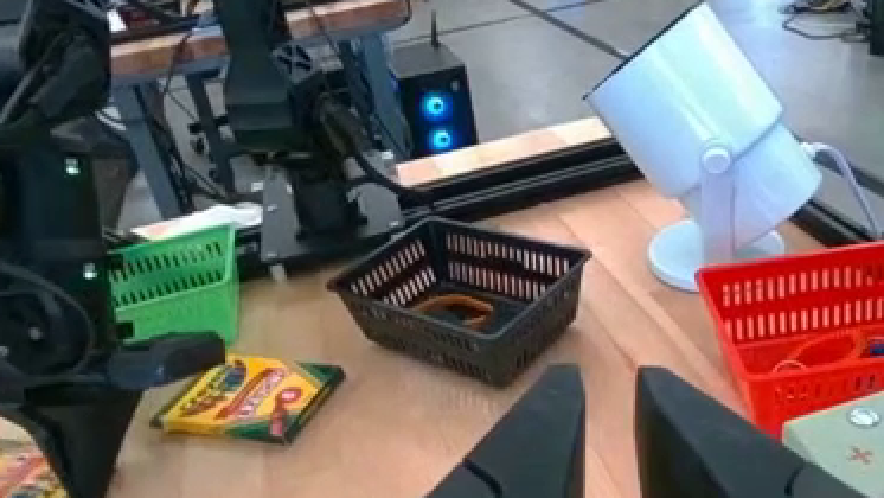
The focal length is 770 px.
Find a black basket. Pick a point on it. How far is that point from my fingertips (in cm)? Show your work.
Where the fingertips would meet: at (619, 400), depth: about 10.9 cm
Black basket: at (449, 259), depth: about 60.7 cm
Forward = object depth - fingertip depth = 60.7 - 10.9 = 49.8 cm
Right of the fingertips: about -8.6 cm
Down from the fingertips: about -2.6 cm
Distance = sqrt(forward^2 + right^2 + down^2) = sqrt(49.8^2 + (-8.6)^2 + (-2.6)^2) = 50.6 cm
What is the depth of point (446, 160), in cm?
83.9
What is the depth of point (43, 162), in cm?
39.9
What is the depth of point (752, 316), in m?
0.483
